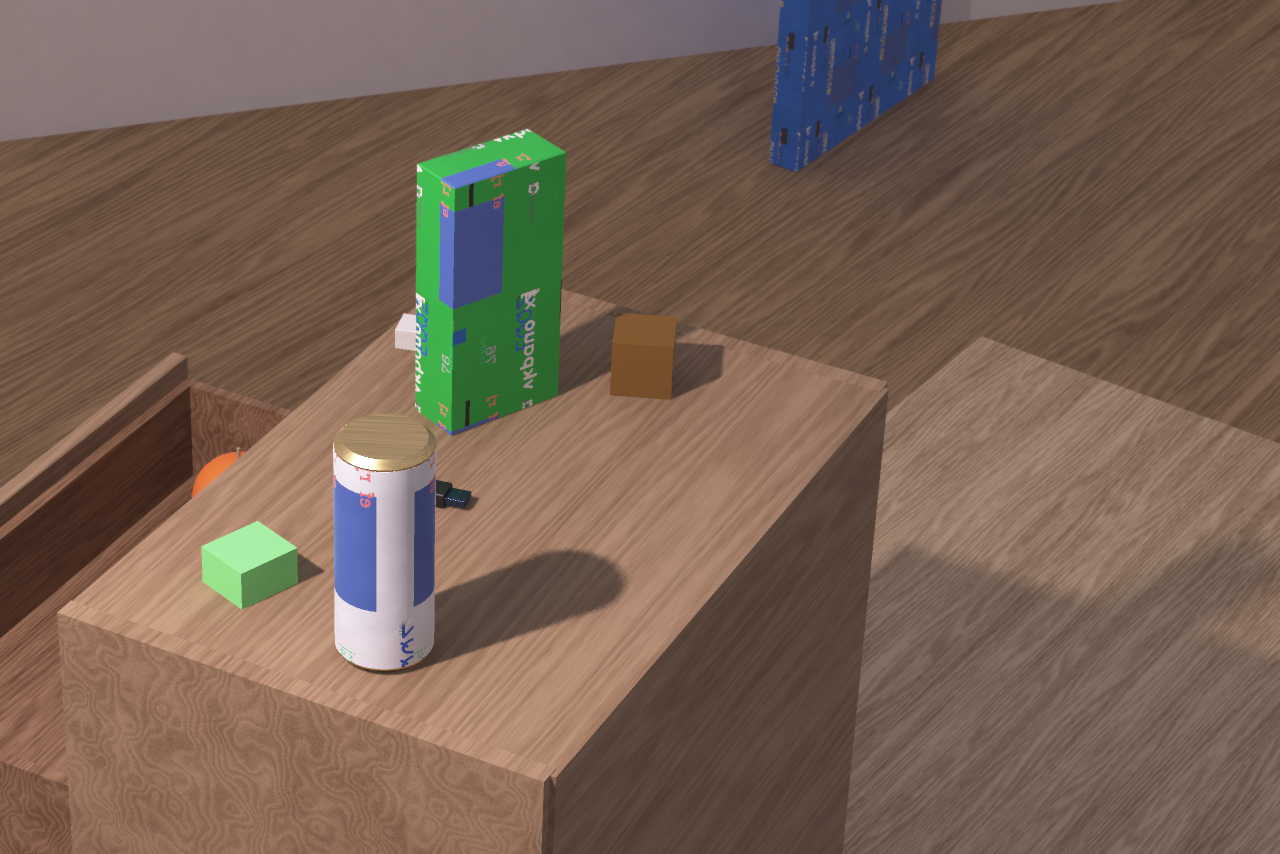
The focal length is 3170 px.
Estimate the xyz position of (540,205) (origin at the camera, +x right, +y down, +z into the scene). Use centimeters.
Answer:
(-5.8, -12.9, 184.9)

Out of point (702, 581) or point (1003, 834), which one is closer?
point (702, 581)

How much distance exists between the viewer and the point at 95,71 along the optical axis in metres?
4.956

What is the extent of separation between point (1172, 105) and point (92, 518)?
3424 mm

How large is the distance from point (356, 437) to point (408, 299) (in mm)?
2975

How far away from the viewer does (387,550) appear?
5.377ft

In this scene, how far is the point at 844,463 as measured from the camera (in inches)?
75.39

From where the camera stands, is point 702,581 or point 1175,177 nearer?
point 702,581

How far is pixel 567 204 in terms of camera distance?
191.48 inches

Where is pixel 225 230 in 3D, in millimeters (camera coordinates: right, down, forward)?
(-620, -294, 4746)

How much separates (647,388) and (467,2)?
3281mm

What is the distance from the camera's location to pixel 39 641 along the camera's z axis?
2.054 meters

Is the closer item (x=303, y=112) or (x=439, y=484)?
(x=439, y=484)

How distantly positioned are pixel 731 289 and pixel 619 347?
2.752 metres

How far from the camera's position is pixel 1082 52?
5414 millimetres

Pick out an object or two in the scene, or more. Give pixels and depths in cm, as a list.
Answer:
- block (249, 565): 172.3 cm
- can (384, 541): 163.6 cm

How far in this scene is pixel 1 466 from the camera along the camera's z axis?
4.172 meters

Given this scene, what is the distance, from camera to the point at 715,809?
1.870 metres
